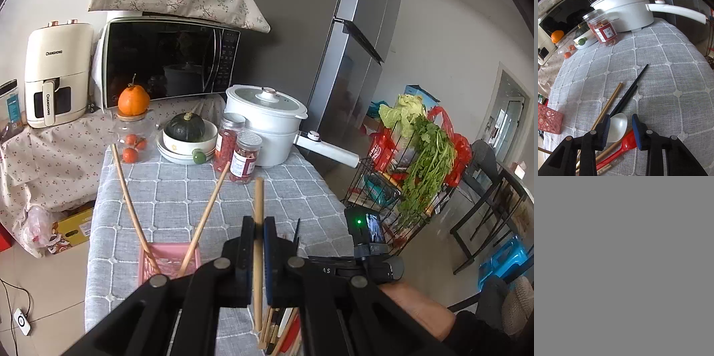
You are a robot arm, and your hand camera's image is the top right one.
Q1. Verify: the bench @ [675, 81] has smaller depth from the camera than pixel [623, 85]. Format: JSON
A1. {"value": true}

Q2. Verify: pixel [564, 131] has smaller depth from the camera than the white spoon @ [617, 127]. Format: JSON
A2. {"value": false}

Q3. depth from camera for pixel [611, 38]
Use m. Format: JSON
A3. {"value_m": 0.235}

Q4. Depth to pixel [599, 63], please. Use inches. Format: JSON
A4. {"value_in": 9.0}

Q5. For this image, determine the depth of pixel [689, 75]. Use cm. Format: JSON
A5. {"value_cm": 12.7}

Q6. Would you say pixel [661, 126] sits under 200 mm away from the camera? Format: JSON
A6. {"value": true}

